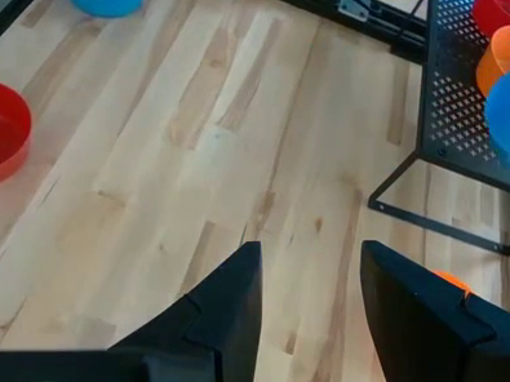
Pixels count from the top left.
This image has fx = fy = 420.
1. So how far away from us is the black perforated tray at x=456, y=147 in this picture?
(a) 17 inches
(b) 38 inches
(c) 8 inches
(d) 82 inches
a
2. Is the black perforated tray leftwards compared to the claw?
(a) Yes
(b) No
b
